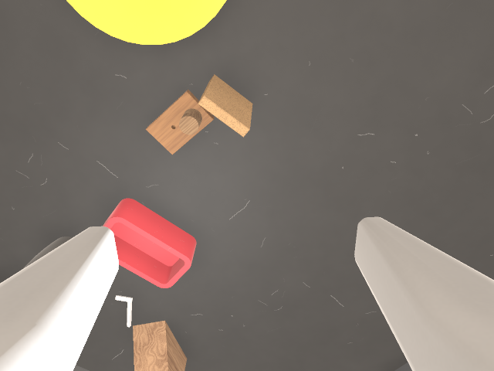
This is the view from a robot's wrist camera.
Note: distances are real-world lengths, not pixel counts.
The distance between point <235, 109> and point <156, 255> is 264mm.
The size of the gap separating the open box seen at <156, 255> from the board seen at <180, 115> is 91mm.
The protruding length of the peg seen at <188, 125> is 24mm.
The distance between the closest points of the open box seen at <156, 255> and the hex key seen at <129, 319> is 90mm.
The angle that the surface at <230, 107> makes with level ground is 90 deg.
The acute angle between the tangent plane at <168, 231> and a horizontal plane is 90 deg.
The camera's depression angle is 60 deg.
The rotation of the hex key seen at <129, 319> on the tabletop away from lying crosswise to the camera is 80 deg.
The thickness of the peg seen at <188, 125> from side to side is 21mm.
